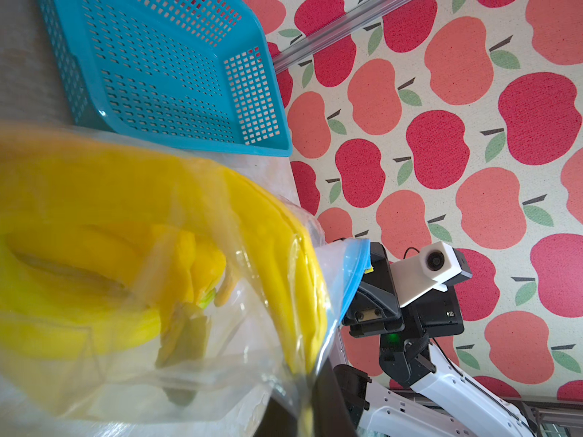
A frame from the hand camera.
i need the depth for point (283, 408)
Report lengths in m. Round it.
Depth: 0.06 m.
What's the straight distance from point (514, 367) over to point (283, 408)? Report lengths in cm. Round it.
86 cm or so.
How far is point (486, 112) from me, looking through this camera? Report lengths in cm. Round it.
Depth: 56 cm.
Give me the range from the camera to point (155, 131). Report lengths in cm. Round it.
The depth is 36 cm.
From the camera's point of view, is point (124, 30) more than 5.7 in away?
Yes
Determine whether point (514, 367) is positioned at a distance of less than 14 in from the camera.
No
